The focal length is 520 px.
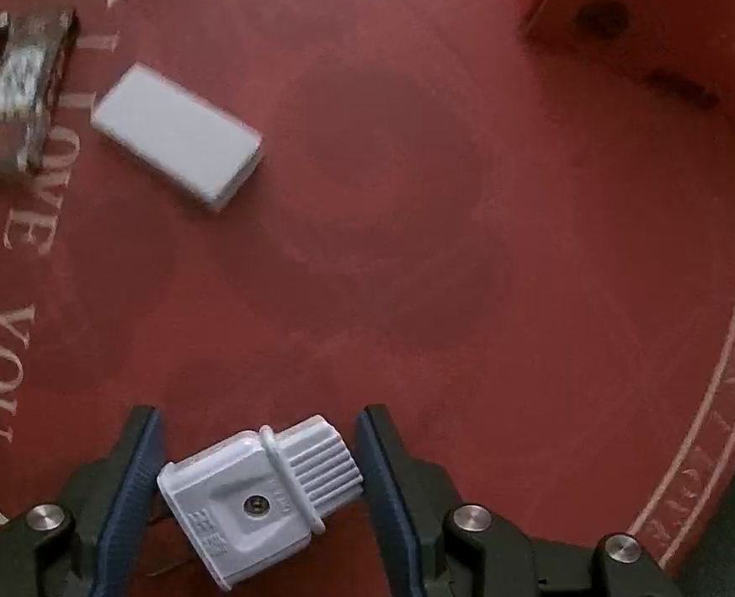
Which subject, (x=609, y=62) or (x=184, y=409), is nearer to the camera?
(x=184, y=409)

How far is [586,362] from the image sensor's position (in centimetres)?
15.4

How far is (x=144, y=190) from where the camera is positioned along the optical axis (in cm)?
14.1

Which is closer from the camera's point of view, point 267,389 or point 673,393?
point 267,389

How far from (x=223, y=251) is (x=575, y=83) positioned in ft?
0.469

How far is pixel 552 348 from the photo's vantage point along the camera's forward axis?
0.153m

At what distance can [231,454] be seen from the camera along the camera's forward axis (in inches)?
4.21

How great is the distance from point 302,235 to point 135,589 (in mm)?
114

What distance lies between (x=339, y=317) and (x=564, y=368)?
0.072 metres

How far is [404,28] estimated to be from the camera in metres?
0.167

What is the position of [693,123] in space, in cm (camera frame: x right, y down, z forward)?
(14.5, -7.2, 18.4)

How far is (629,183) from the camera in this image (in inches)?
6.70

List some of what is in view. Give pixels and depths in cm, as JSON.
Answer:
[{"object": "white electrical plug", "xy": [259, 502], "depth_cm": 10.6}]

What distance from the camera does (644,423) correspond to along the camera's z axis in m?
0.154

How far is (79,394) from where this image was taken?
127 millimetres

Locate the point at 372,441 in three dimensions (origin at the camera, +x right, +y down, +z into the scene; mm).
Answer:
(2, 30, 106)

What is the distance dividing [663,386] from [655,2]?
0.422ft

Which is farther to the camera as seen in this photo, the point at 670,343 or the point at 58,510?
the point at 670,343
